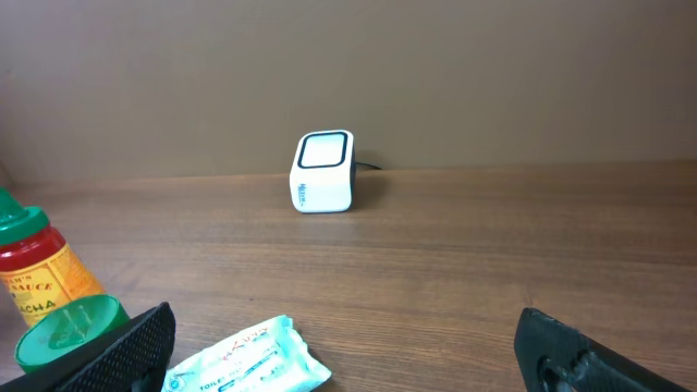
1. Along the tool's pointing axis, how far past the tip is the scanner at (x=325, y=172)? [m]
Around 0.397 meters.
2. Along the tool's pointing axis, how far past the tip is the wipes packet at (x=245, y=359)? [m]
Around 0.122 meters.
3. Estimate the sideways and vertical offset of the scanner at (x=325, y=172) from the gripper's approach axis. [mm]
31 millimeters left; 108 millimeters down.
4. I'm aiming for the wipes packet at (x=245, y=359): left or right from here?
Left.
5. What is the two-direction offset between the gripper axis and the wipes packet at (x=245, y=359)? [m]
0.078 meters left; 0.158 meters down.
